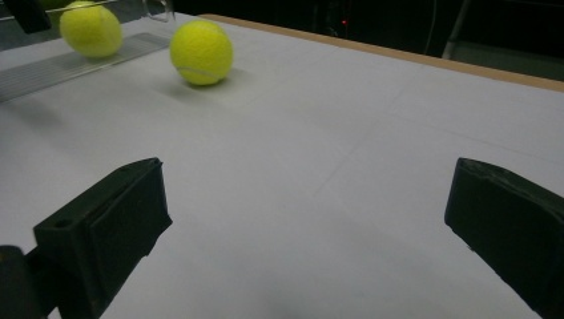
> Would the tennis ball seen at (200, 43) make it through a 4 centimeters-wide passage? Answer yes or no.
No.
